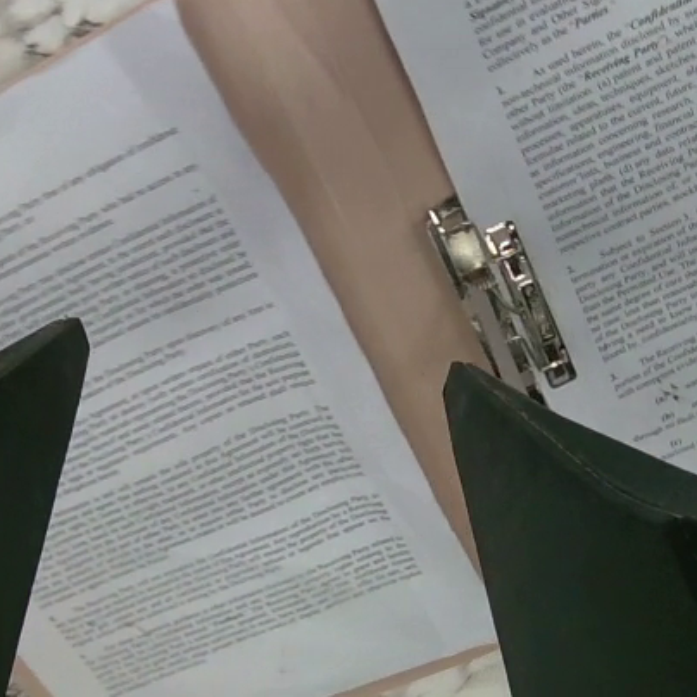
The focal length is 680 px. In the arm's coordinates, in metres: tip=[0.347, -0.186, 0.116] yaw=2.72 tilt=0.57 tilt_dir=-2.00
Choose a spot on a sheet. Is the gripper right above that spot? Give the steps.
Sheet: pixel (251, 532)
Going straight down, the gripper lands at: (266, 260)
Error right in the picture ~ -0.008 m
Error up in the picture ~ -0.121 m
Picture right, in the arm's axes = (cos(yaw), sin(yaw)) = (cos(2.72), sin(2.72)) = (-0.912, 0.409)
Picture up, in the arm's axes = (-sin(yaw), cos(yaw)) = (-0.409, -0.912)
Move = error right * picture right + error up * picture up = -0.008 * (-0.912, 0.409) + (-0.121) * (-0.409, -0.912) = (0.057, 0.107) m
Goal = tip + move = (0.347, -0.186) + (0.057, 0.107) = (0.404, -0.079) m
Distance to move = sqrt(0.057**2 + 0.107**2) = 0.121 m
Lined up (within 0.02 m)? 0.121 >= 0.02, so no
